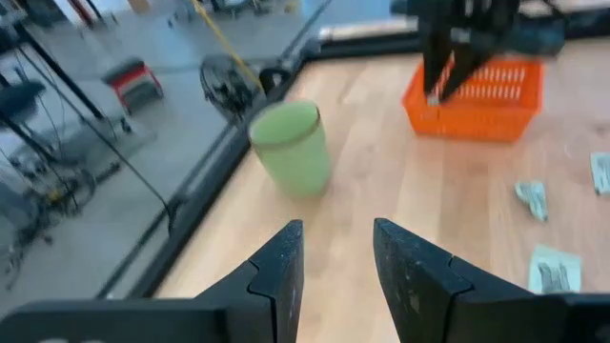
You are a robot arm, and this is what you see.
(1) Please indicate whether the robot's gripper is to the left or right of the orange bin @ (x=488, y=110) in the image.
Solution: Left
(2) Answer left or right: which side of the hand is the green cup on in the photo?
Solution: Left
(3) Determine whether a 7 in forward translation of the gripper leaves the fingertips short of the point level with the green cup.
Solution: Yes
